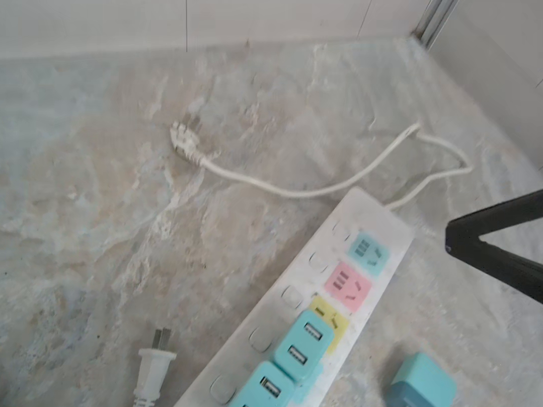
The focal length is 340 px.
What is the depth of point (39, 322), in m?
0.243
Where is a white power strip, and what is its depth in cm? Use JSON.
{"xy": [361, 230], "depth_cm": 32.5}
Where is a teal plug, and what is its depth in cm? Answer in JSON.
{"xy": [421, 393], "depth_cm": 26.4}
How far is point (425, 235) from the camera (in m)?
0.384
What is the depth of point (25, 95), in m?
0.339
